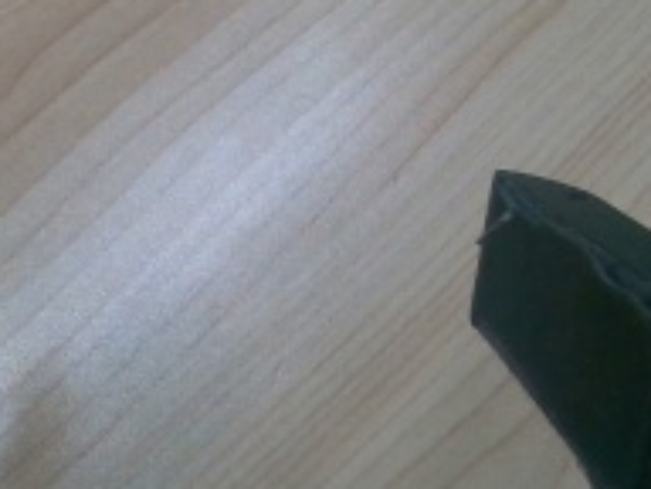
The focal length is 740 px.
Where along the depth axis is the spot at (581, 307), counting from the camera (m)?
~0.091m
the camera and the spot at (89, 378) more than 0.19m apart? Write 1 for yes and 0 for no.
0
How much distance separates the camera from the spot at (174, 127) (m)?
~0.157m
How far is the spot at (581, 307) to the spot at (25, 405) (m)?
~0.094m
